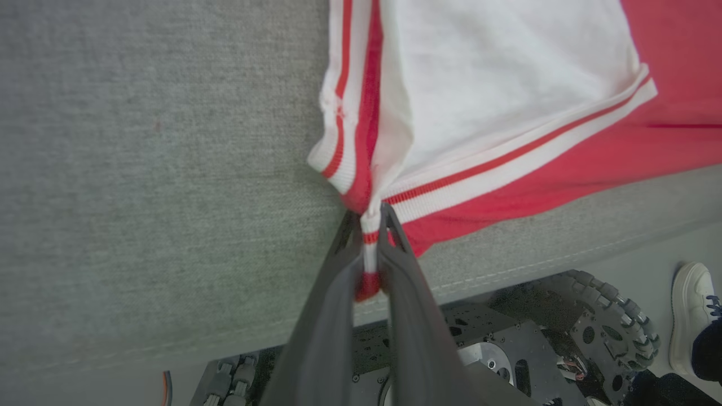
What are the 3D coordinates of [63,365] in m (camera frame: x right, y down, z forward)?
(-0.107, 0.062, 0.091)

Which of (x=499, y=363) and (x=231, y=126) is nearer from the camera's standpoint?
(x=231, y=126)

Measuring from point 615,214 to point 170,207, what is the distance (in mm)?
232

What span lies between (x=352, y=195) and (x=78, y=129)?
92mm

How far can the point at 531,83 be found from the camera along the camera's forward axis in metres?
0.11

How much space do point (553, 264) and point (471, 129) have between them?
0.10 metres

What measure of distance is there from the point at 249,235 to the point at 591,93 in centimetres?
16.4

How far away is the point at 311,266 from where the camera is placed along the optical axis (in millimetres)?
110

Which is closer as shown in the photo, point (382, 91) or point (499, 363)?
point (382, 91)

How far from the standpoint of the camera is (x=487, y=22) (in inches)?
3.97

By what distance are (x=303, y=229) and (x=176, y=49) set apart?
0.07 meters

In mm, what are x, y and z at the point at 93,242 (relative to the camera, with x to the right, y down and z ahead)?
(-90, 17, 89)

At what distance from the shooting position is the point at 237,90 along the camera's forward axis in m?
0.10

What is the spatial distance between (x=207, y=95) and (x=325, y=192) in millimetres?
52

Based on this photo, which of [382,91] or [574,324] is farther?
[574,324]

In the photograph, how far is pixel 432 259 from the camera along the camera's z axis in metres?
0.14

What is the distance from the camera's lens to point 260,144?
0.10 metres

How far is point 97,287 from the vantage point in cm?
9.1

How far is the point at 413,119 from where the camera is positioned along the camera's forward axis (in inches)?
3.96

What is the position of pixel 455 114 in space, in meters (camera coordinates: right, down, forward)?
(0.038, -0.031, 0.108)

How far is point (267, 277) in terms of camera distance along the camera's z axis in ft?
0.35
